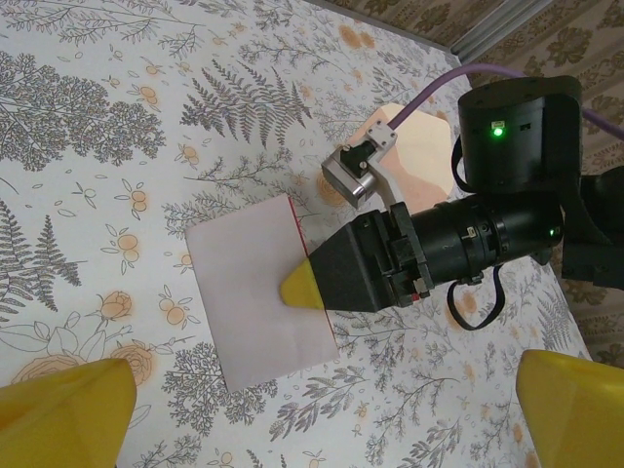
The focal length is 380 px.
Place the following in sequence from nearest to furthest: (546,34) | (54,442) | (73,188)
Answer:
(54,442)
(73,188)
(546,34)

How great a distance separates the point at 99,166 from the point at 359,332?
10.22 inches

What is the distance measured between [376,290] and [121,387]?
178 mm

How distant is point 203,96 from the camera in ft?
1.14

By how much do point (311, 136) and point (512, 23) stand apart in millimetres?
589

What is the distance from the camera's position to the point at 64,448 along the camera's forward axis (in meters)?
0.07

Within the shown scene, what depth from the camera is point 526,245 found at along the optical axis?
254 mm

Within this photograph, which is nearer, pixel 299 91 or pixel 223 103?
pixel 223 103

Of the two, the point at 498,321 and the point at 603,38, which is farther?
the point at 603,38

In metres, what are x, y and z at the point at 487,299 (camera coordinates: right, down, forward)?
(0.238, 0.090, 0.521)

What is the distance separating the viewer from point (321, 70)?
0.47 metres

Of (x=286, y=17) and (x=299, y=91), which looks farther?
(x=286, y=17)

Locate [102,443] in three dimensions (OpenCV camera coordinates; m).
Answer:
(-0.047, 0.046, 0.083)

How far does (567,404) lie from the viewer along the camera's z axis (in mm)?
75

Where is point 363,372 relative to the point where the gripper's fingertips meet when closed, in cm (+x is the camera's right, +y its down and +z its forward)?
(4.2, 9.3, 25.5)

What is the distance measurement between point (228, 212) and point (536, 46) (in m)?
0.72

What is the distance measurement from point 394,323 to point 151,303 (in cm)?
24.2

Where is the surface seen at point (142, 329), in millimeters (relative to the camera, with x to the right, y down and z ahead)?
(-115, 63, 251)

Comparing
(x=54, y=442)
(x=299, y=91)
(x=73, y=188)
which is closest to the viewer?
(x=54, y=442)

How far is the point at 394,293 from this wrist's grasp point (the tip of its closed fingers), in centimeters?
16.2

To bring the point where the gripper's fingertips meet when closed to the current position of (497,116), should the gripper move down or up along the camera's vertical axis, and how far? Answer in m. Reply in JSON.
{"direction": "up", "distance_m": 0.104}

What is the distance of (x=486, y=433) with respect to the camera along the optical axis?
0.42m

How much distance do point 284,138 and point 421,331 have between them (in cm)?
25.4

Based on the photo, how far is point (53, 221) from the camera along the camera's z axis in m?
0.24

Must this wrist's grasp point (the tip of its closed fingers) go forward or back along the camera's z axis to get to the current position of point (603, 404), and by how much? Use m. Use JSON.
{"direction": "back", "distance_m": 0.028}

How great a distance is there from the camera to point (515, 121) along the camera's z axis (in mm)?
219

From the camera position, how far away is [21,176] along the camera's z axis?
239 millimetres
